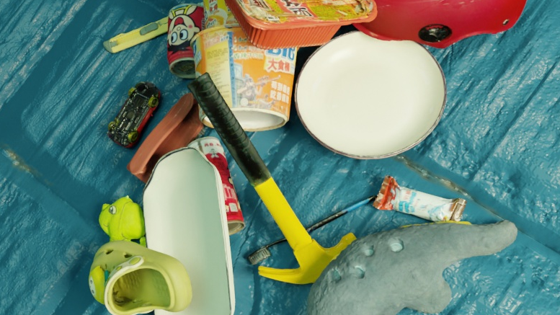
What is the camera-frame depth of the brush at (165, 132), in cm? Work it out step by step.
Opposite edges: (197, 104), (132, 174)
True size parallel to the image plane ≈ 13.7 cm
Size in the image = √((197 - 132)² + (174 - 104)²) = 96 px
Focal length ≈ 660 px
Depth = focal length · true size / size in the image = 660 · 13.7 / 96 = 94.2 cm
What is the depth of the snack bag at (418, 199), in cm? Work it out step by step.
Opposite edges: (379, 191), (462, 218)
True size parallel to the image plane ≈ 10.9 cm
Size in the image = √((462 - 379)² + (218 - 191)²) = 87 px
Depth = focal length · true size / size in the image = 660 · 10.9 / 87 = 82.7 cm
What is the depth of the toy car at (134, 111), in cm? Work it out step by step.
Opposite edges: (153, 83), (117, 144)
True size parallel to the image plane ≈ 10.7 cm
Size in the image = √((153 - 117)² + (144 - 83)²) = 71 px
Depth = focal length · true size / size in the image = 660 · 10.7 / 71 = 99.5 cm
